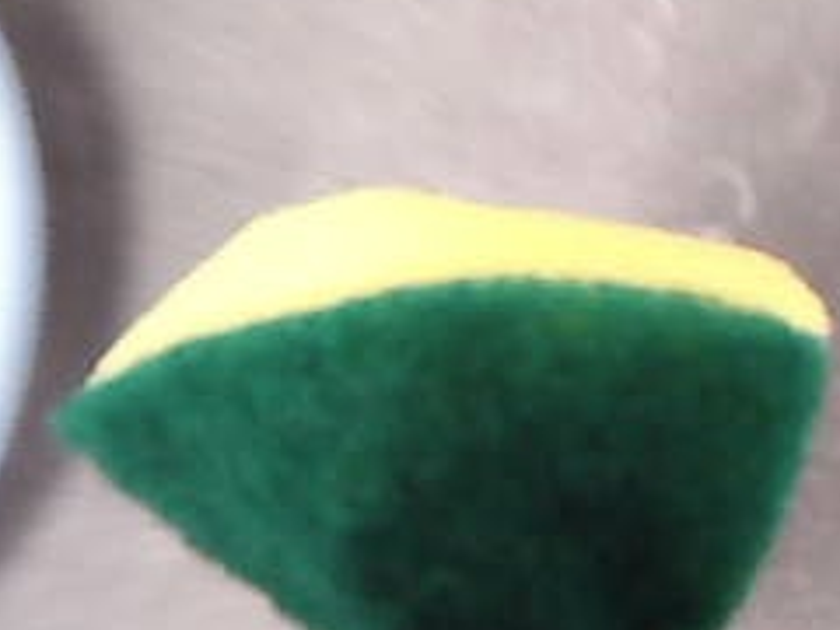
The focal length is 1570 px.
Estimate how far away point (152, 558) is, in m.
0.28
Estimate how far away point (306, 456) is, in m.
0.11
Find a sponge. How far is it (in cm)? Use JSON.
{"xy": [488, 439], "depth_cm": 11.1}
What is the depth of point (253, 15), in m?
0.29
